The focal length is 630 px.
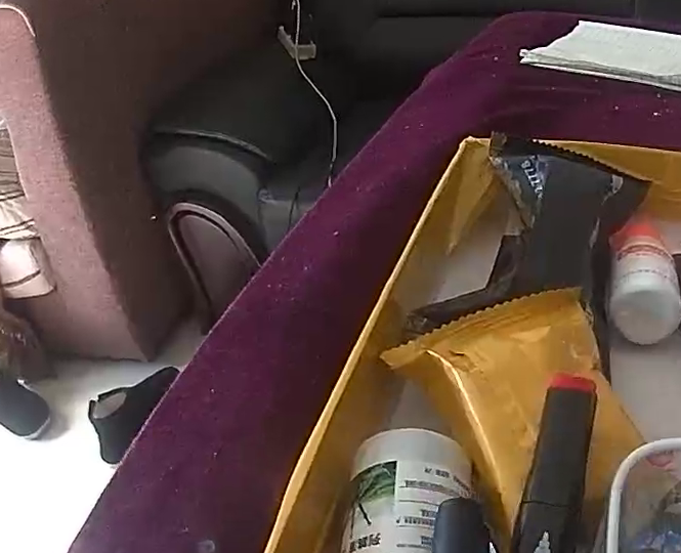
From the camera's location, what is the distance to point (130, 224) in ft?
4.175

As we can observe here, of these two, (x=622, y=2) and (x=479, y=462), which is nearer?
(x=479, y=462)

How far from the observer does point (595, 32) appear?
0.553 m

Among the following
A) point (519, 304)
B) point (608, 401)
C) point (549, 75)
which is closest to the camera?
point (608, 401)

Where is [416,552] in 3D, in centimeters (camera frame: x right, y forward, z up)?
(1.5, 12.4, -5.9)

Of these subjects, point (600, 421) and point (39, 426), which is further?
point (39, 426)

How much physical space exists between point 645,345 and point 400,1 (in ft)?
4.566

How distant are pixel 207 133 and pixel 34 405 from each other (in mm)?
747

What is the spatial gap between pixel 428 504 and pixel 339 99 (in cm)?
131.6

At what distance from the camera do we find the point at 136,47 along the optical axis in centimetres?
117.6

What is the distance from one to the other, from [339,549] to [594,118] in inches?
13.73

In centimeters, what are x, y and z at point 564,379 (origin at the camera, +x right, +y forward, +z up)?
(5.9, 15.6, -2.6)

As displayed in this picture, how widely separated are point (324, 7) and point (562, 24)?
98.4 centimetres

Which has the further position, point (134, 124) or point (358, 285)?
point (134, 124)

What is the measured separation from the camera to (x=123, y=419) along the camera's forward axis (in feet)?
3.863

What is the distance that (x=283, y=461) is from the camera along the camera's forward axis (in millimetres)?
193

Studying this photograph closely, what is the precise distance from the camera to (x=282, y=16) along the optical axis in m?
1.527

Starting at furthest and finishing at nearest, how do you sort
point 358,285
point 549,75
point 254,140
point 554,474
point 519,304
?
point 254,140
point 549,75
point 358,285
point 519,304
point 554,474

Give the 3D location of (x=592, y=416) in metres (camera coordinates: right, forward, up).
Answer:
(0.061, 0.141, -0.033)

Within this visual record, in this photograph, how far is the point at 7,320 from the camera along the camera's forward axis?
1.385 m

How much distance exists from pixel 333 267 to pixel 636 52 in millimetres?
390

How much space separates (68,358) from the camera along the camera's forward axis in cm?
148.3

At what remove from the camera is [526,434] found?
14.7 centimetres
